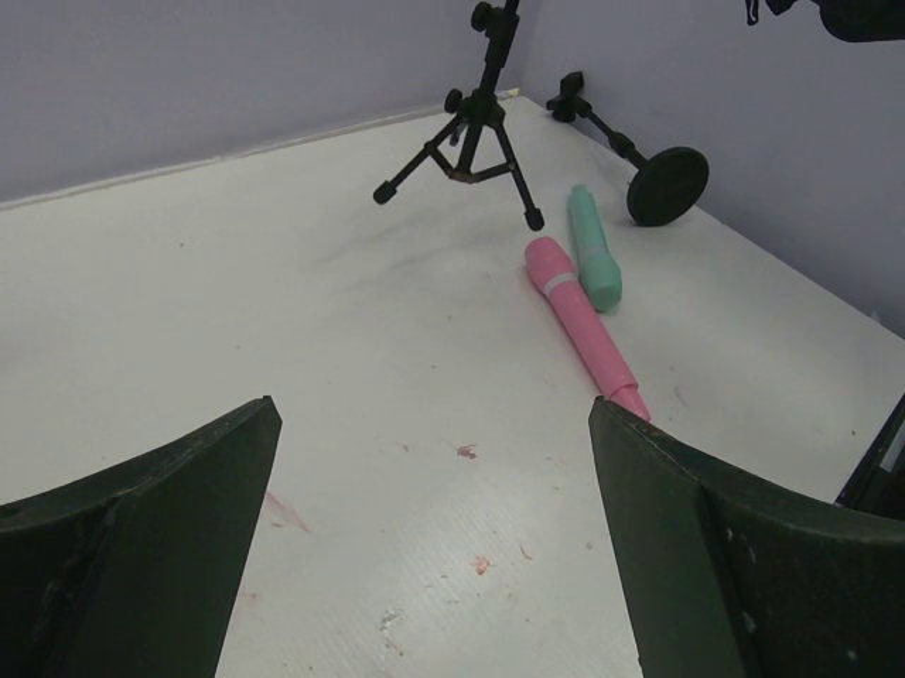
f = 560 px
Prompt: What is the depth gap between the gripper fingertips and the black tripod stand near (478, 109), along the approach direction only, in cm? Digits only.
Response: 38.8

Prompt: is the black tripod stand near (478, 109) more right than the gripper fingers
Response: Yes

